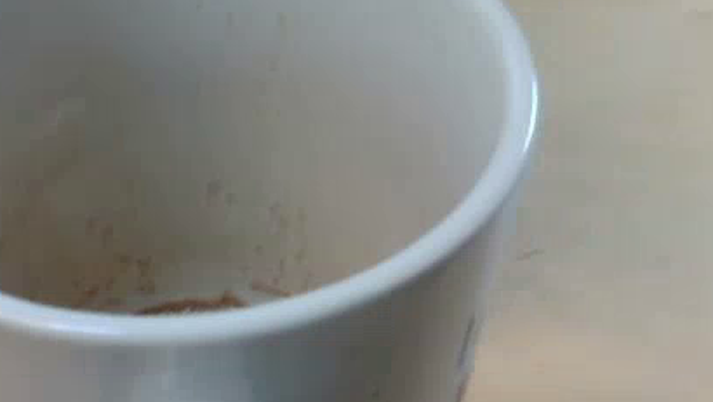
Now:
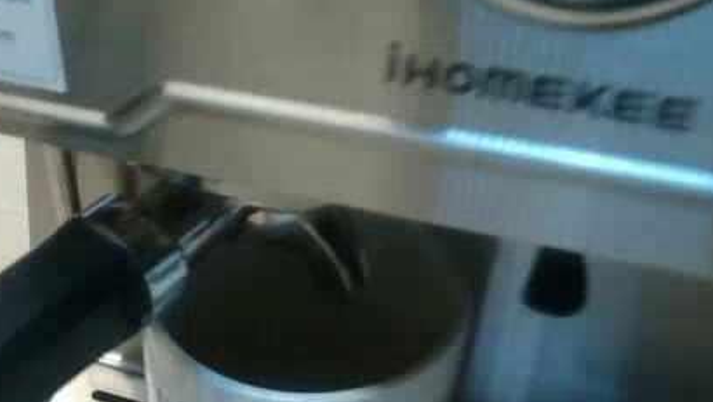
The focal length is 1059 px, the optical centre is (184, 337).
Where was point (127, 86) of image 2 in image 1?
out of view
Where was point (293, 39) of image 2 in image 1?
out of view
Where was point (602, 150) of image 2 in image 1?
out of view
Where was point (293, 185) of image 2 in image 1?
out of view
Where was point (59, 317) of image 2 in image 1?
out of view
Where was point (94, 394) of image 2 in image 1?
out of view
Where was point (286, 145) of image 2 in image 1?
out of view
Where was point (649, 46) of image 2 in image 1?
out of view
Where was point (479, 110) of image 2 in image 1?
out of view
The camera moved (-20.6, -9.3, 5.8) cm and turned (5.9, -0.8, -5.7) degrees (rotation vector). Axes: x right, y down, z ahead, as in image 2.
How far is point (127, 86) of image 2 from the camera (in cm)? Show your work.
In image 1: out of view, so can't triangulate
Estimated depth ~ 16.1 cm
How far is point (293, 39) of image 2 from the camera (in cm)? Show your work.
In image 1: out of view, so can't triangulate
Estimated depth ~ 14.6 cm
